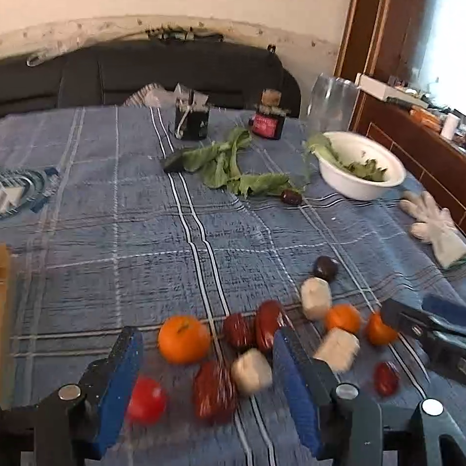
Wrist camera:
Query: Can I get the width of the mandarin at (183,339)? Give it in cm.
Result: 3.8 cm
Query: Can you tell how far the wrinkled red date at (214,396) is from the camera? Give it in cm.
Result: 16.7 cm
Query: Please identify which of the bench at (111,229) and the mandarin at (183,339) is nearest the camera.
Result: the mandarin
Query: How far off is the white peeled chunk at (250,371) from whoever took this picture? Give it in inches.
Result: 7.2 in
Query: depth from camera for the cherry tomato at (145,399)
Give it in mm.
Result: 159 mm
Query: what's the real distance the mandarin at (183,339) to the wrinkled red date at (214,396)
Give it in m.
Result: 0.044 m
